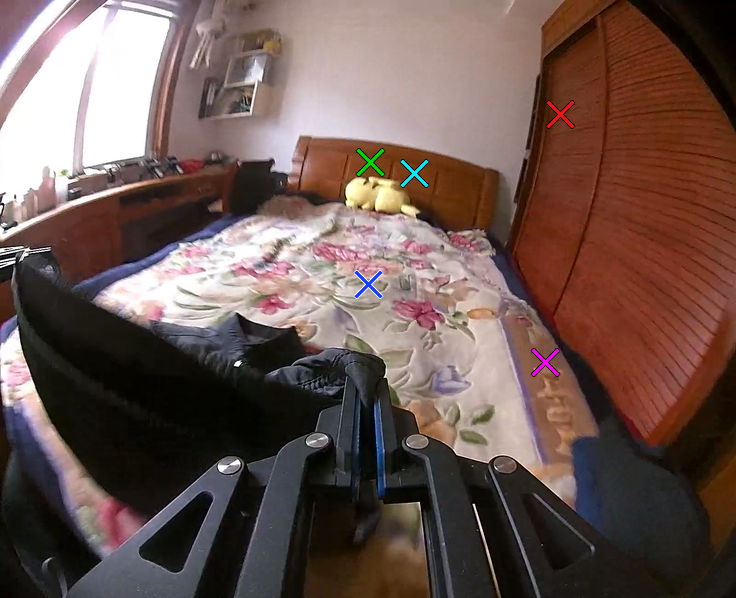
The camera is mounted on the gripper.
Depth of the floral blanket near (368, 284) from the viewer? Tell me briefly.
Maybe 0.81 meters.
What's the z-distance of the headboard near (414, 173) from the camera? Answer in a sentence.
Its depth is about 1.76 meters.
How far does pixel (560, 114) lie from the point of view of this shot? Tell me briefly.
0.94 meters.
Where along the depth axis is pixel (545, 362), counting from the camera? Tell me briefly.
About 0.53 meters from the camera.
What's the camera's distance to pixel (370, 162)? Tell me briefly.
1.76 meters or so.
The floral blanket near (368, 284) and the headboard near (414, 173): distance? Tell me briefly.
Close to 1.31 meters.
